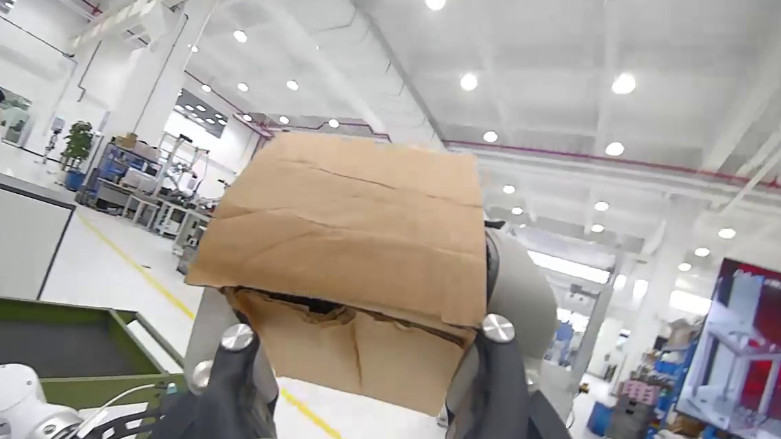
| the brown carton at pixel x=374, y=232_width (inches) | 3 |
